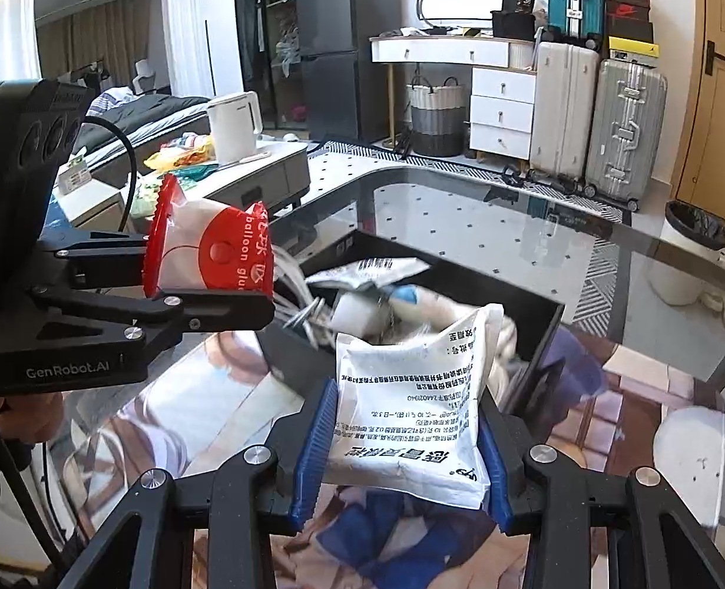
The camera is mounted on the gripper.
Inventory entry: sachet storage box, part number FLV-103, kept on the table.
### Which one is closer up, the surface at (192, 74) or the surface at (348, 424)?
The surface at (348, 424)

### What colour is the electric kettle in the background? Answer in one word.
White

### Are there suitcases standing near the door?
Yes, there are.

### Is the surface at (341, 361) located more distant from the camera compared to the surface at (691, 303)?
No

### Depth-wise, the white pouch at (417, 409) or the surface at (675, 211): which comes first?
The white pouch at (417, 409)

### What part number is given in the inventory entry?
The part number given is FLV-103.

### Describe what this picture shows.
A black gripper with blue pads holds a small printed packet over a glass table with an open box on it, while another gripper on the left holds a second packet in a furnished room.

